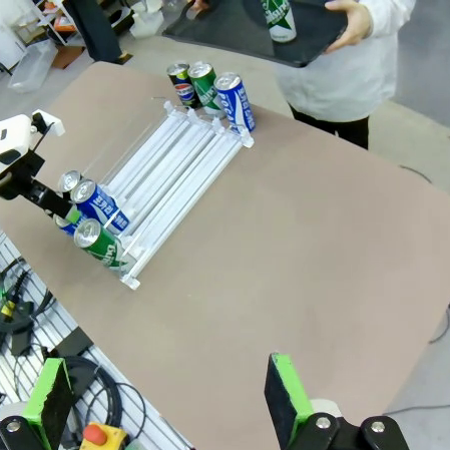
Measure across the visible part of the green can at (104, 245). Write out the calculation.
Actual size ≈ 4.5 cm
Opposite edges: (95, 256), (113, 236)
Size in pixels = √((113 - 95)² + (256 - 236)²) = 27 px
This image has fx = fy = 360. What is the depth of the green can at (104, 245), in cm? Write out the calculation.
Depth = focal length × actual size / size in pixels = 360 × 4.5 / 27 = 60.0 cm
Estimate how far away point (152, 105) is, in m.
0.874
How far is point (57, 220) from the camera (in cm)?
60.5
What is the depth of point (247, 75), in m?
2.074
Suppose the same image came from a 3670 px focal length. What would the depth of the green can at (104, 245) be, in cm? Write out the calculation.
Depth = focal length × actual size / size in pixels = 3670 × 4.5 / 27 = 611.7 cm
